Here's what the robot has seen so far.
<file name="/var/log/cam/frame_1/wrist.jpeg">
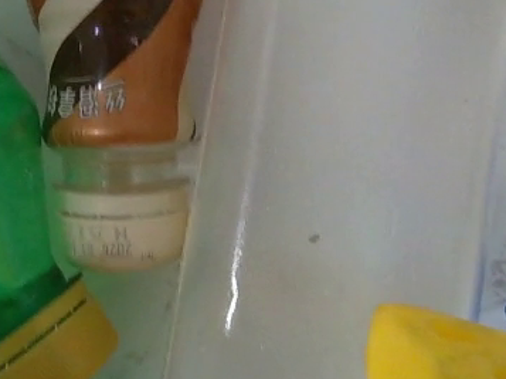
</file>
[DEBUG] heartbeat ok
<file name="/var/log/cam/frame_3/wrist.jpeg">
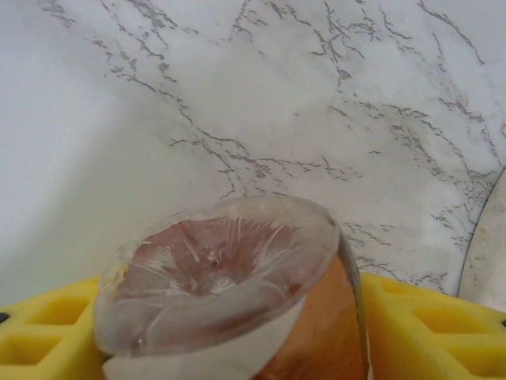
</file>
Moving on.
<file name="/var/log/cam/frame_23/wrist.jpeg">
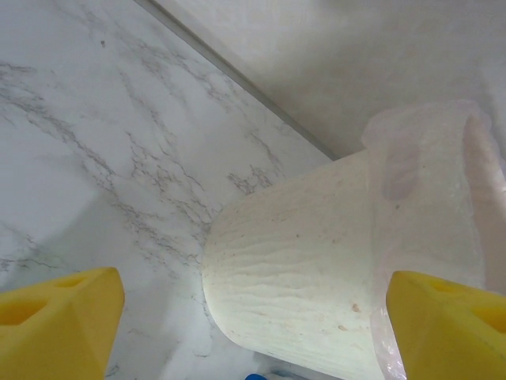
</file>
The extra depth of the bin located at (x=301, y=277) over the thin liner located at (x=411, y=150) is 4.1 cm.
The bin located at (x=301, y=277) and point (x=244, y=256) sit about 8.0 cm from each other.
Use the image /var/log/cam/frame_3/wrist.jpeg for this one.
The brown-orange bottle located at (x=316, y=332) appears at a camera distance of 5.9 cm.
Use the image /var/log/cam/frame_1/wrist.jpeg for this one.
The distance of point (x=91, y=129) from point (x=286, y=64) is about 6.5 cm.
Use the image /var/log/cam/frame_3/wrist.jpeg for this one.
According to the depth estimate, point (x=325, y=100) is 10.8 cm from the camera.
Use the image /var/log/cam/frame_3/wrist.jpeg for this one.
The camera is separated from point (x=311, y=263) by 6.5 cm.
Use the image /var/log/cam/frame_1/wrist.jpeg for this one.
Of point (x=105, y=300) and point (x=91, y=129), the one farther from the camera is point (x=105, y=300).
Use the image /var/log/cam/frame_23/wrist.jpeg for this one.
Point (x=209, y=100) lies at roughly 46.6 cm from the camera.
